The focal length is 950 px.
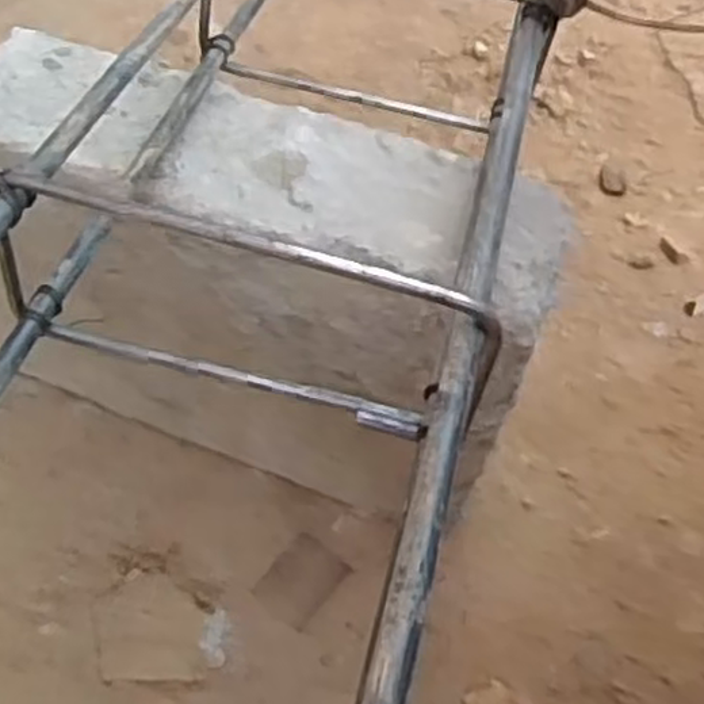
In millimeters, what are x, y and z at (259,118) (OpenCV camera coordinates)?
(-39, -99, 394)

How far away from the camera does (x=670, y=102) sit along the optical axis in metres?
0.859

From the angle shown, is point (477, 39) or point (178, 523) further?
point (477, 39)

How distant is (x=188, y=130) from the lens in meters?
0.386

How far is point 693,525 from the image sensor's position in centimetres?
55.3

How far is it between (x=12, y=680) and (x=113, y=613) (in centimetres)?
5.2

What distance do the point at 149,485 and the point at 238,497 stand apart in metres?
0.047

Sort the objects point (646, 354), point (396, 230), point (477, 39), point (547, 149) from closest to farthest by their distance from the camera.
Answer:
point (396, 230)
point (646, 354)
point (547, 149)
point (477, 39)

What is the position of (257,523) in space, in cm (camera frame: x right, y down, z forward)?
(-4.9, 8.7, 49.6)

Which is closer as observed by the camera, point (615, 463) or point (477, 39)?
point (615, 463)

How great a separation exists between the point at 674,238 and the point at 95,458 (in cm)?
45.4

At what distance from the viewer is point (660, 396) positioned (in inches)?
24.35

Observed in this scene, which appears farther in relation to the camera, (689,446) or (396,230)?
(689,446)

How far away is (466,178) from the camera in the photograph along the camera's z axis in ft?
1.278

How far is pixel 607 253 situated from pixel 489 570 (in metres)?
0.281

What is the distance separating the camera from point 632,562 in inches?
20.95

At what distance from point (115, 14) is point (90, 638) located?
0.596 m

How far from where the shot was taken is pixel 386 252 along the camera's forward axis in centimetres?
36.4

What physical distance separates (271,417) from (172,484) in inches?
2.70

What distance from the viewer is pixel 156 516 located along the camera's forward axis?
19.22 inches

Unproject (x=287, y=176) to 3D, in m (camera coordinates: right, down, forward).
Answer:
(-0.026, -0.071, 0.377)

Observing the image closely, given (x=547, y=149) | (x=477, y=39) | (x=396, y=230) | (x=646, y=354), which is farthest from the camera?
(x=477, y=39)

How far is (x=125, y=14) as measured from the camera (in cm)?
83.6
